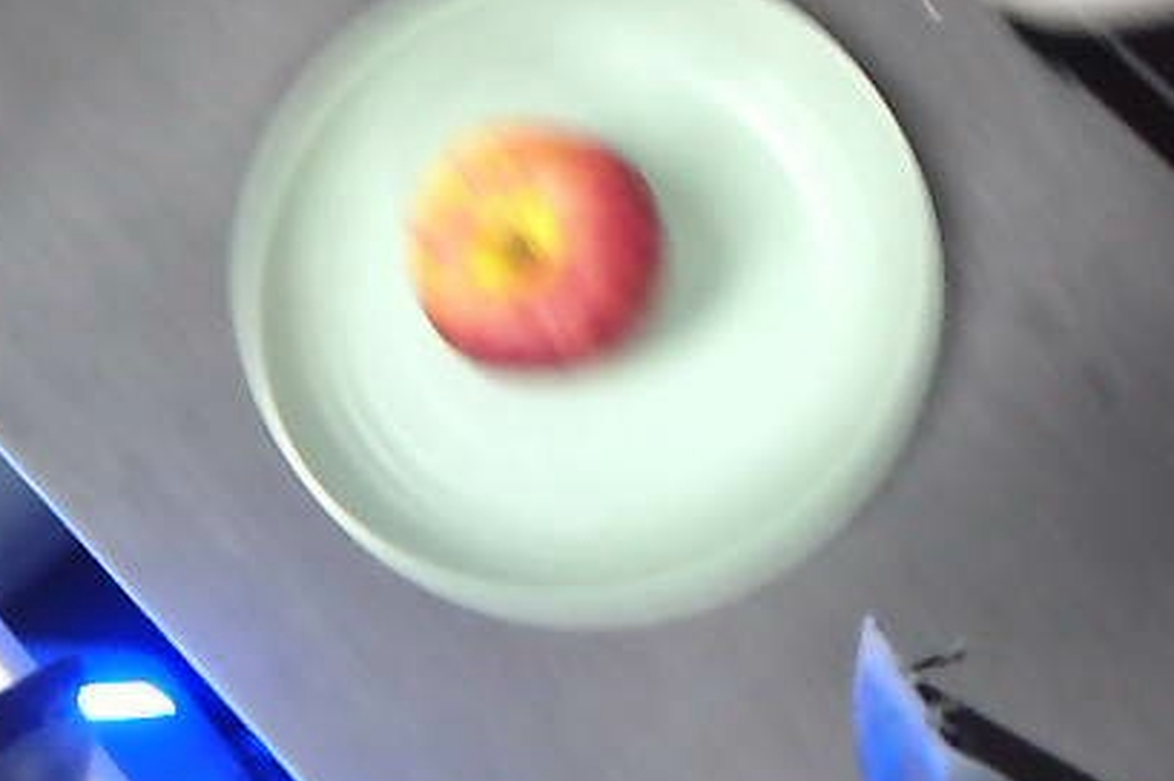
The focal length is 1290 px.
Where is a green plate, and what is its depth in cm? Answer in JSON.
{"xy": [644, 483], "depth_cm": 38.4}
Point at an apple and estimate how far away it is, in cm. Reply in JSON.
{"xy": [535, 225], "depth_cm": 32.9}
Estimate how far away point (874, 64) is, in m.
0.394
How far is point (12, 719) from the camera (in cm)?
11.0
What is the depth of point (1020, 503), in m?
0.380
